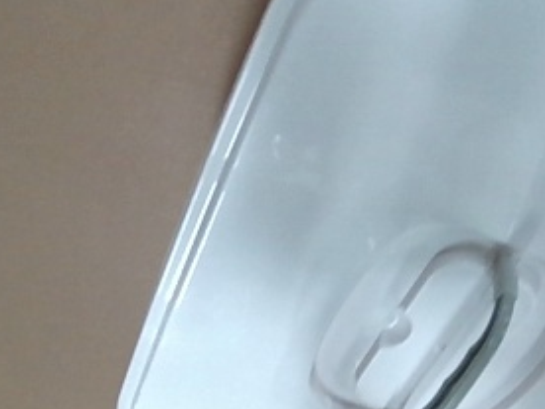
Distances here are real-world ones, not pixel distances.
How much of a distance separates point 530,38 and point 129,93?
26.8cm

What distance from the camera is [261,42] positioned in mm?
261

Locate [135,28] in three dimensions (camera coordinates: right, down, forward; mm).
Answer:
(-70, -92, 428)

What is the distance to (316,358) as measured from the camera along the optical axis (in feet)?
1.106

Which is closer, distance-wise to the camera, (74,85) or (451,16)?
(451,16)

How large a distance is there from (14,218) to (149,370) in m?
0.206

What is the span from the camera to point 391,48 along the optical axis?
0.803 ft

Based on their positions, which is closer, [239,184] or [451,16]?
[451,16]

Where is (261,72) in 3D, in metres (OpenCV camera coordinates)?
(-0.003, -0.044, 0.264)

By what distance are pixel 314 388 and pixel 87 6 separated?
231 millimetres

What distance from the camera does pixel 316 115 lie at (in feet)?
0.864

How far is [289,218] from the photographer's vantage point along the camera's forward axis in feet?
0.957

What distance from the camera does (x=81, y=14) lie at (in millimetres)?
428

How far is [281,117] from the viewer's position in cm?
26.6

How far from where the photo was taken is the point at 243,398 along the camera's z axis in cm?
35.6

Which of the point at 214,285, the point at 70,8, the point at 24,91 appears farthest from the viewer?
the point at 24,91

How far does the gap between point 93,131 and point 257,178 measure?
0.696 feet

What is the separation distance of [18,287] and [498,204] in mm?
383

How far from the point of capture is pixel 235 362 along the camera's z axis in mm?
342

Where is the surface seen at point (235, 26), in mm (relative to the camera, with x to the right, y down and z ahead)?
(-18, -93, 419)

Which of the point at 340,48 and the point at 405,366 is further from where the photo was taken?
the point at 405,366

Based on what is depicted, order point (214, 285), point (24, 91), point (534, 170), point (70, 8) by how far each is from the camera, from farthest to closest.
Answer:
1. point (24, 91)
2. point (70, 8)
3. point (214, 285)
4. point (534, 170)

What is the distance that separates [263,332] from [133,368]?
0.071 meters
